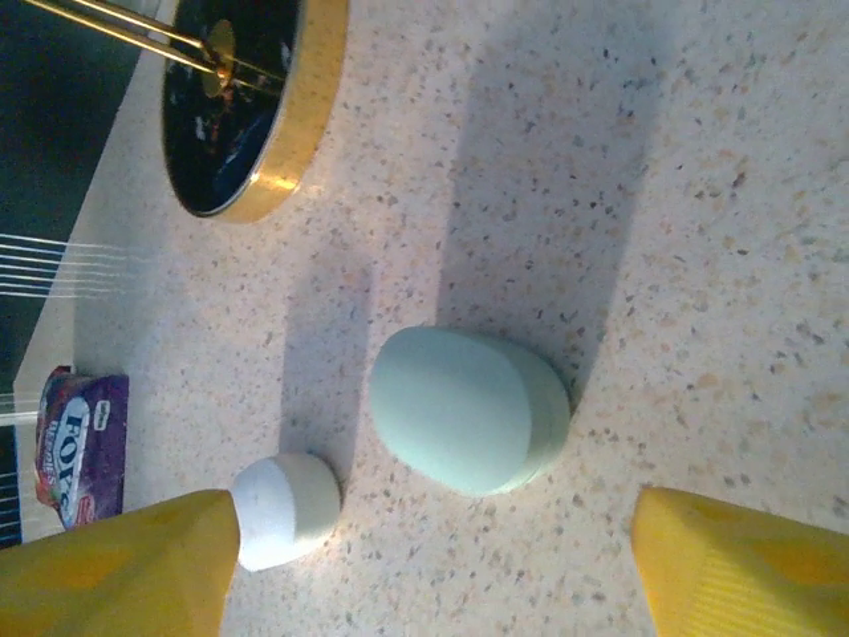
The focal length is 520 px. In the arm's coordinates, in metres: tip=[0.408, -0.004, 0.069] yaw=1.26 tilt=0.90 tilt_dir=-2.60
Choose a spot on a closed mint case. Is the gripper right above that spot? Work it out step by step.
Closed mint case: at (464, 409)
Going straight down, the gripper lands at: (591, 466)
Gap right in the image ≈ -0.021 m
Gap up in the image ≈ 0.015 m
Image right, in the arm's axes = (cos(yaw), sin(yaw)) = (cos(1.26), sin(1.26)) = (0.306, 0.952)
Image up, in the arm's axes = (-sin(yaw), cos(yaw)) = (-0.952, 0.306)
Move = gap right * image right + gap up * image up = -0.021 * (0.306, 0.952) + 0.015 * (-0.952, 0.306) = (-0.021, -0.015) m
Goal = tip + move = (0.408, -0.004) + (-0.021, -0.015) = (0.387, -0.019) m
Length of the move = sqrt((-0.021)^2 + (-0.015)^2) = 0.026 m
Lined up (within 0.02 m)? 0.026 >= 0.02, so no
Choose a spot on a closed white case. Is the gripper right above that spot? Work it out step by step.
Closed white case: at (285, 508)
Going straight down, the gripper lands at: (591, 466)
Gap right in the image ≈ -0.110 m
Gap up in the image ≈ -0.026 m
Image right, in the arm's axes = (cos(yaw), sin(yaw)) = (cos(1.26), sin(1.26)) = (0.306, 0.952)
Image up, in the arm's axes = (-sin(yaw), cos(yaw)) = (-0.952, 0.306)
Move = gap right * image right + gap up * image up = -0.110 * (0.306, 0.952) + (-0.026) * (-0.952, 0.306) = (-0.009, -0.113) m
Goal = tip + move = (0.408, -0.004) + (-0.009, -0.113) = (0.399, -0.117) m
Length of the move = sqrt((-0.009)^2 + (-0.113)^2) = 0.113 m
Lined up (within 0.02 m)? 0.113 >= 0.02, so no
